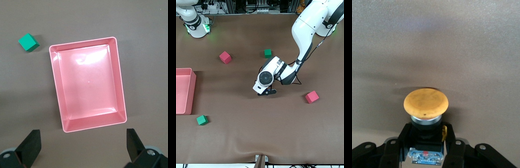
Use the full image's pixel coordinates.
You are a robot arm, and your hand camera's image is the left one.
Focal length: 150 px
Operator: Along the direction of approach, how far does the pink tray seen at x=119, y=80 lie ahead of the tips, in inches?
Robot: The gripper's remaining advance to be level with the pink tray seen at x=119, y=80 is 15.6 inches.
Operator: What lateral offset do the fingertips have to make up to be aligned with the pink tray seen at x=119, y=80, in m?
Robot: I need to move sideways to line up with the pink tray seen at x=119, y=80, and the move is 0.114 meters to the right.
